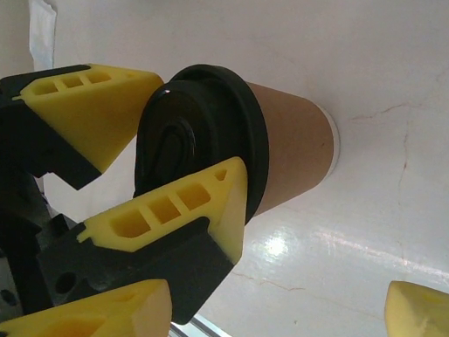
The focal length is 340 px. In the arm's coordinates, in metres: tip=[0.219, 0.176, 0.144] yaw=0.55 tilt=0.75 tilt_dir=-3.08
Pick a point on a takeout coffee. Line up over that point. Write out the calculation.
Takeout coffee: at (293, 144)
Where the gripper would land: (426, 209)
Offset right in the picture ≈ -0.051 m
Offset up in the picture ≈ 0.038 m
Picture right, in the arm's axes = (cos(yaw), sin(yaw)) = (cos(0.55), sin(0.55)) = (0.853, 0.523)
Picture up, in the arm's axes = (-sin(yaw), cos(yaw)) = (-0.523, 0.853)
Move = offset right * picture right + offset up * picture up = -0.051 * (0.853, 0.523) + 0.038 * (-0.523, 0.853) = (-0.063, 0.006) m
Goal = tip + move = (0.219, 0.176) + (-0.063, 0.006) = (0.156, 0.182) m
Distance to move = sqrt((-0.063)^2 + 0.006^2) = 0.063 m
Lined up already (within 0.02 m)? 0.063 >= 0.02, so no
